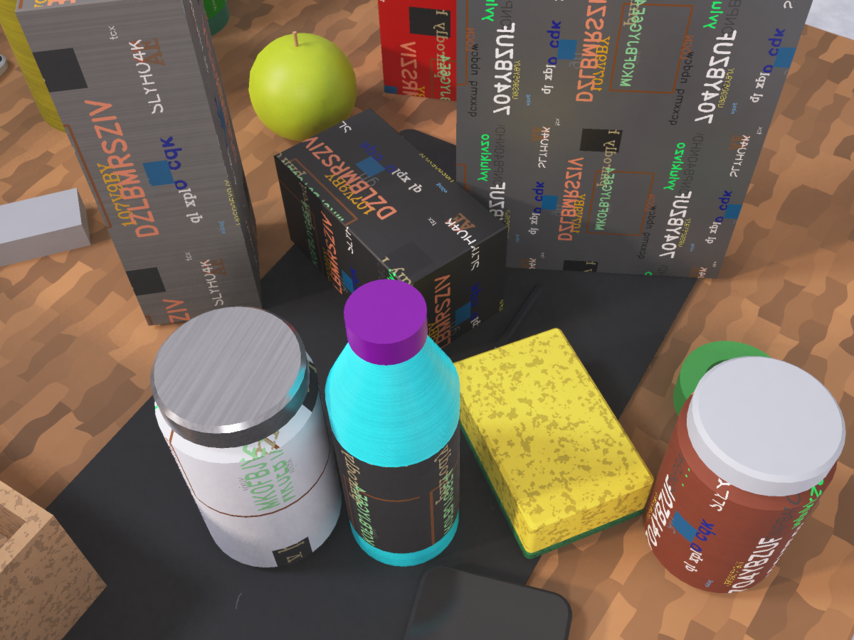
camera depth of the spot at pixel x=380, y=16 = 62.0 centimeters
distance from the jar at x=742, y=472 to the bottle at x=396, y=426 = 13.4 centimeters
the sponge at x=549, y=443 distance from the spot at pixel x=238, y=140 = 33.2 centimeters
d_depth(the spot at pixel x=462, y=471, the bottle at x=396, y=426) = 12.5 centimeters
